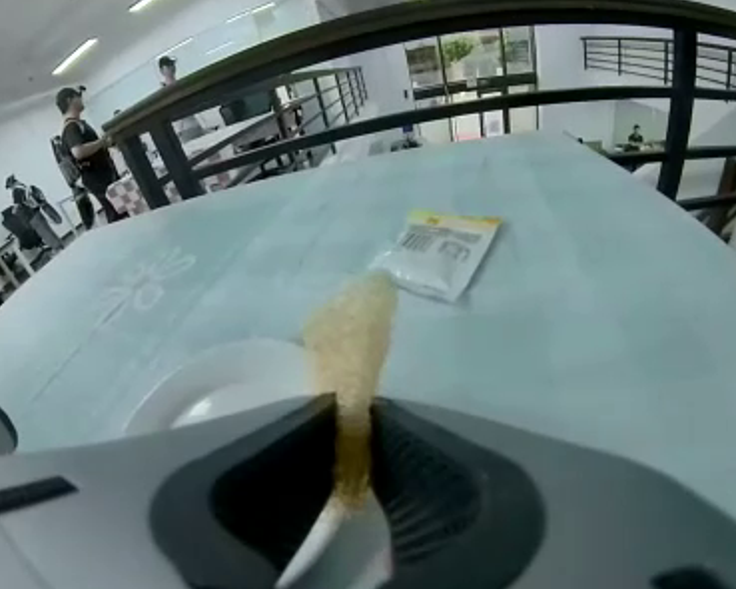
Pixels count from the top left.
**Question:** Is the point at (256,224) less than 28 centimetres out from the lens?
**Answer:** No

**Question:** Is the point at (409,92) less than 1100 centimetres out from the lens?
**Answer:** Yes

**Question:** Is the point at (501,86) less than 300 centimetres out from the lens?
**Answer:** No

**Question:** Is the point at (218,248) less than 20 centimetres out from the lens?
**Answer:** No

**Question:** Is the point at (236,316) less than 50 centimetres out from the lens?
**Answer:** Yes

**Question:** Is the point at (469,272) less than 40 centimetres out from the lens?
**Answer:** Yes

